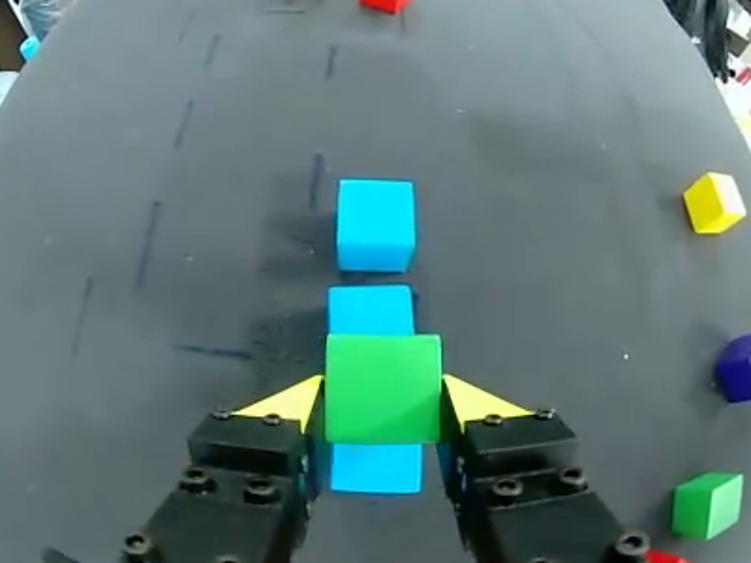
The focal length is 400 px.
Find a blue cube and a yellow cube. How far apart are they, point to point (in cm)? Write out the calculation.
Blue cube: at (374, 228), depth ≈ 15.4 cm
Yellow cube: at (712, 199), depth ≈ 18.4 cm
Offset in the image plane ≈ 21.1 cm
Depth offset = 18.4 − 15.4 = 3.0 cm
Straight-line distance = √(offset in the image plane² + depth offset²) = √(21.1² + 3.0²) = 21.3 cm
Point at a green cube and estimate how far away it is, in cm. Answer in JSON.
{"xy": [383, 378], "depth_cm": 9.5}
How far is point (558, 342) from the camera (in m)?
0.17
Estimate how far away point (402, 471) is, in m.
0.12
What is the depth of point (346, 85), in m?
0.23
